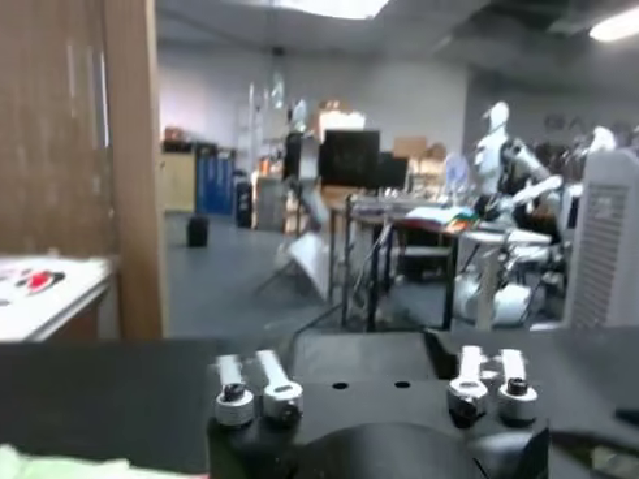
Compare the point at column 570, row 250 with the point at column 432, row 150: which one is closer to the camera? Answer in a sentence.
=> From the camera's viewpoint, the closer of the point at column 570, row 250 and the point at column 432, row 150 is the point at column 570, row 250.
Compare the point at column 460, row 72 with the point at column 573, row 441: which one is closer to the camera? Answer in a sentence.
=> From the camera's viewpoint, the closer of the point at column 460, row 72 and the point at column 573, row 441 is the point at column 573, row 441.
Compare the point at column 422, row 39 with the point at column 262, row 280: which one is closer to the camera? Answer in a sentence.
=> From the camera's viewpoint, the closer of the point at column 422, row 39 and the point at column 262, row 280 is the point at column 262, row 280.
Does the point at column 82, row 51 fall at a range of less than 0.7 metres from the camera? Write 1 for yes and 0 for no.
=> 0
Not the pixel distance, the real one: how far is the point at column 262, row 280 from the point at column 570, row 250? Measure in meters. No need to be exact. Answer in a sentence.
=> The segment joining the point at column 262, row 280 and the point at column 570, row 250 has a length of 2.8 metres.
